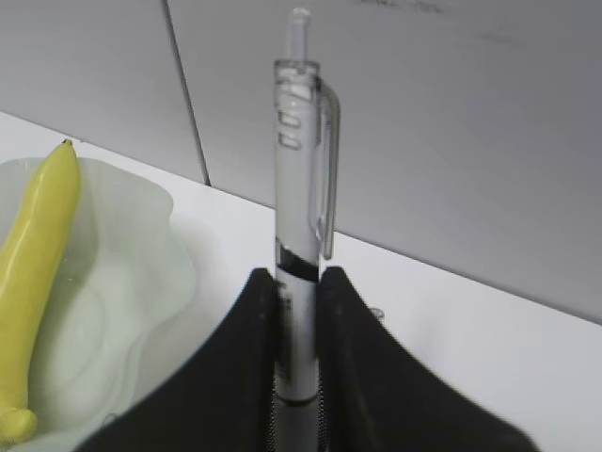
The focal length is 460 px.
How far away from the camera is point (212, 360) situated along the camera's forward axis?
0.257ft

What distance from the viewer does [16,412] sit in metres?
0.197

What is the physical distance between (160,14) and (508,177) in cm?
21.7

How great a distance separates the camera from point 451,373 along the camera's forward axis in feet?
0.819

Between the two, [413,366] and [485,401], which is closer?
[413,366]

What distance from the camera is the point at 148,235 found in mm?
285

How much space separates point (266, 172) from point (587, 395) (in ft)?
0.741

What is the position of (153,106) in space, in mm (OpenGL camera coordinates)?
(-108, 74, -337)

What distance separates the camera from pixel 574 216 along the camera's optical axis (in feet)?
0.751

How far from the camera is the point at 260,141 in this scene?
1.002ft

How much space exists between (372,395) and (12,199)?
0.317 metres

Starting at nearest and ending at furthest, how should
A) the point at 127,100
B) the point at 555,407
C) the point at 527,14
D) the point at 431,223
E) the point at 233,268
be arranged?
the point at 527,14 → the point at 555,407 → the point at 431,223 → the point at 233,268 → the point at 127,100

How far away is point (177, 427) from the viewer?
5.9 cm

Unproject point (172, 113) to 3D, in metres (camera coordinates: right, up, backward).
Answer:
(-0.093, 0.068, -0.332)

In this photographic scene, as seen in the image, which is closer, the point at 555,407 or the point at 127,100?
the point at 555,407

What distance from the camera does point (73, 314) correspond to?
290 mm

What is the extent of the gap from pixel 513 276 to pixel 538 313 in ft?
0.081
